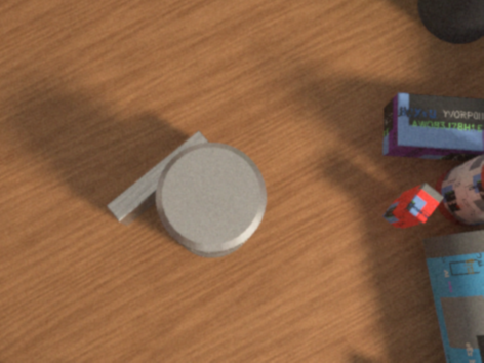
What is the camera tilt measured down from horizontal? 80 degrees
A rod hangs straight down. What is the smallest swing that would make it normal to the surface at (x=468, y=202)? 90 degrees
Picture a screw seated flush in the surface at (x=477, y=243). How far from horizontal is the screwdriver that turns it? 74 degrees
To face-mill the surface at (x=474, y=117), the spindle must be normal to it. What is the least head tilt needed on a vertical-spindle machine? 0 degrees
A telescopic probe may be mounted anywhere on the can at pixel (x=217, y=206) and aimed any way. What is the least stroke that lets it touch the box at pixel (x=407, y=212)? 4.1 inches
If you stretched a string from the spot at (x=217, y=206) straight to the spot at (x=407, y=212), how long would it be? 6.1 inches
